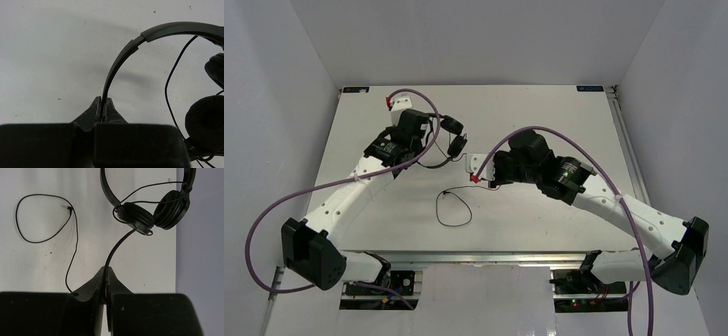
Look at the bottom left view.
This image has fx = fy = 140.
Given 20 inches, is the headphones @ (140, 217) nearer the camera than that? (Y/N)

Y

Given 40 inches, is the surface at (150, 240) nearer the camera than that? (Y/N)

Y

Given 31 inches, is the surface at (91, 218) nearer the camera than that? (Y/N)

Y

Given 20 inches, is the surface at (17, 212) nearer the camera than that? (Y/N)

Y

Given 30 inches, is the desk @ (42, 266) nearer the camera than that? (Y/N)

Y

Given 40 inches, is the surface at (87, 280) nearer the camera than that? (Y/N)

Y

